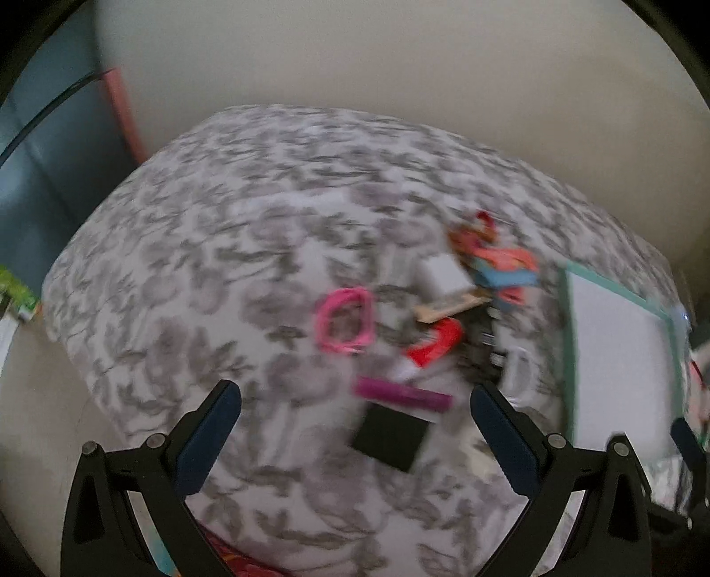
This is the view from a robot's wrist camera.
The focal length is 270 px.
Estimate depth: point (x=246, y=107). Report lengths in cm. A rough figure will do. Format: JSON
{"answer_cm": 55}
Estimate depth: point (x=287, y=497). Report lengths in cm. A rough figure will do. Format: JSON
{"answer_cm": 17}
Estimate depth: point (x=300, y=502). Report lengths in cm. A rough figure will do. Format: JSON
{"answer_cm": 17}
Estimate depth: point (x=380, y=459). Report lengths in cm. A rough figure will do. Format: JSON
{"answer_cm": 17}
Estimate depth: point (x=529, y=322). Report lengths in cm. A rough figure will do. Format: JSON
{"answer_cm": 25}
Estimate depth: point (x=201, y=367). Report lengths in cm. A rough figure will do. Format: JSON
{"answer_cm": 22}
